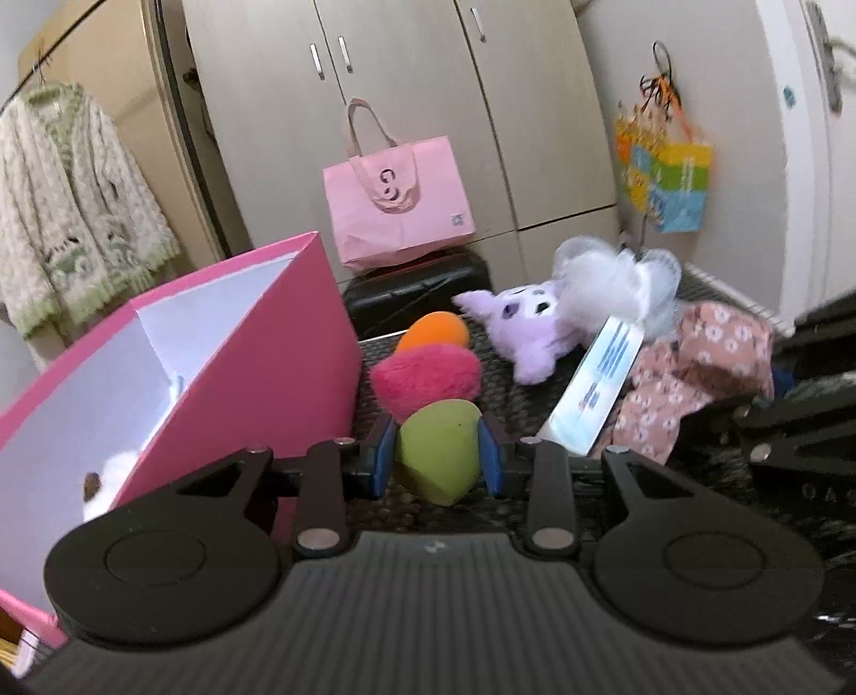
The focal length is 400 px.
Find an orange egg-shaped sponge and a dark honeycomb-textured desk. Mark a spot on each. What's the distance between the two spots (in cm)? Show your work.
Orange egg-shaped sponge: pixel (435, 331), depth ≈ 26.3 cm
Dark honeycomb-textured desk: pixel (530, 407), depth ≈ 22.2 cm
Offset across the image ≈ 7.0 cm
Depth offset = 26.3 - 22.2 = 4.1 cm
Straight-line distance = sqrt(offset across the image^2 + depth offset^2) = sqrt(7.0^2 + 4.1^2) = 8.1 cm
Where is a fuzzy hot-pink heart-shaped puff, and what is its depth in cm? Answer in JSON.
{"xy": [426, 377], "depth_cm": 22.0}
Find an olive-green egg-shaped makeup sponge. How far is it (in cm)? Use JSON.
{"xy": [439, 448], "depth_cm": 14.0}
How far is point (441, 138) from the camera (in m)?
0.861
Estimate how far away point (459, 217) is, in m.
0.869
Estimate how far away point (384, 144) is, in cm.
91.6
